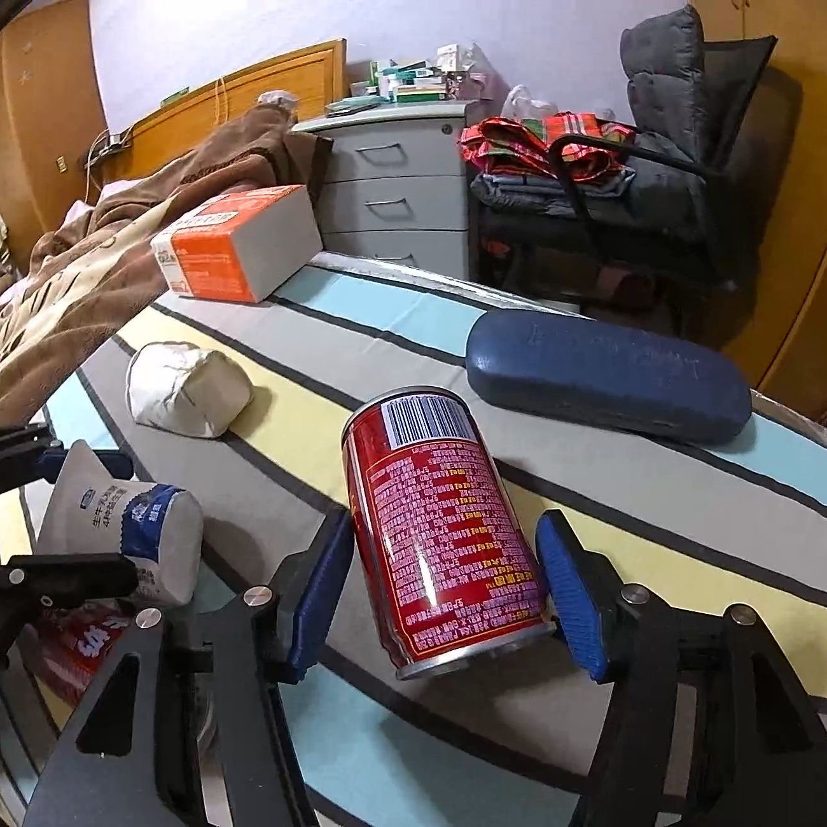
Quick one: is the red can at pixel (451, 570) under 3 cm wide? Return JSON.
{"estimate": false}
